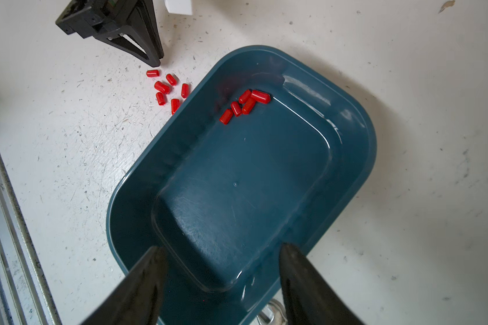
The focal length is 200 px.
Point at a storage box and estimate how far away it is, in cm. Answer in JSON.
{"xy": [358, 133], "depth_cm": 17.9}
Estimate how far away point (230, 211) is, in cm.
23.2
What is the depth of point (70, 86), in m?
0.325
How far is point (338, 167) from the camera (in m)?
0.209
